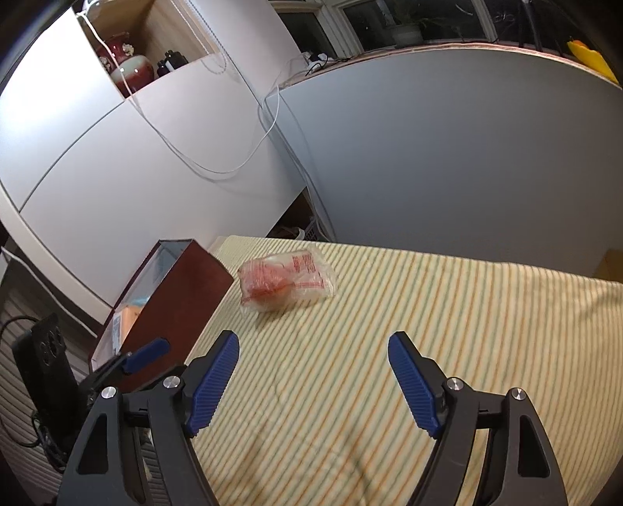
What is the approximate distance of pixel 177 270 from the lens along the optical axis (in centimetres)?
30.1

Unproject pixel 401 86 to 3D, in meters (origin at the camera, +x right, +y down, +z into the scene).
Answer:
(0.180, -0.372, 0.356)

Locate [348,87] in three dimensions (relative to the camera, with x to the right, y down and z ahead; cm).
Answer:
(8.0, -40.4, 41.5)

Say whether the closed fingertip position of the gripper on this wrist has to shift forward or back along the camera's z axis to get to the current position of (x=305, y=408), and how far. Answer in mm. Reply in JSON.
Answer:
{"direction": "forward", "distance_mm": 70}

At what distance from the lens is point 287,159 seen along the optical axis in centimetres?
67.2

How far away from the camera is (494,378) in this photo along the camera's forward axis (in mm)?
139

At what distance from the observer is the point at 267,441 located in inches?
7.46

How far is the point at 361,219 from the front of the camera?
763 millimetres

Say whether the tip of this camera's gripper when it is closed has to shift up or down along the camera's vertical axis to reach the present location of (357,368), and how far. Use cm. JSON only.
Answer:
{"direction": "down", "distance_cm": 5.5}

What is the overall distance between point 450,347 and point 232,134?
24.39 inches

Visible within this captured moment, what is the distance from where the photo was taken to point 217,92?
1.446 ft

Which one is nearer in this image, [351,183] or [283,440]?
[283,440]

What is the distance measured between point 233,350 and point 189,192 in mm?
482

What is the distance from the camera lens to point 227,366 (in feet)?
0.31

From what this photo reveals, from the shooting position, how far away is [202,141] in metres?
0.46

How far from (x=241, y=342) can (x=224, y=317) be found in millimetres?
65

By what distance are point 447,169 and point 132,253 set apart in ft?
2.34

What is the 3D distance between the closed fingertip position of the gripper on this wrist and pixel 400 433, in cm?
12.0

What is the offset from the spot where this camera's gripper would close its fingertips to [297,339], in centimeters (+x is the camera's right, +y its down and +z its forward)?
(-1.8, 4.1, 12.7)

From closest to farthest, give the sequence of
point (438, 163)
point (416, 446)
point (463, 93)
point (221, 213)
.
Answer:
point (416, 446) → point (463, 93) → point (438, 163) → point (221, 213)

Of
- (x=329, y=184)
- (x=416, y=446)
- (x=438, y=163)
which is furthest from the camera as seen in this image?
(x=329, y=184)

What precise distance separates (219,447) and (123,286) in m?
0.37

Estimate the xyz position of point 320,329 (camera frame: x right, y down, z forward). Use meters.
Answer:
(0.008, 0.064, 0.252)

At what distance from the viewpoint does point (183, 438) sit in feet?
0.15

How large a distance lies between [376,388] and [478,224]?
21.83 inches

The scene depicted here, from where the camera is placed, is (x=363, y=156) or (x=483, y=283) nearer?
(x=483, y=283)

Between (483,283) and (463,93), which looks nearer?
(483,283)
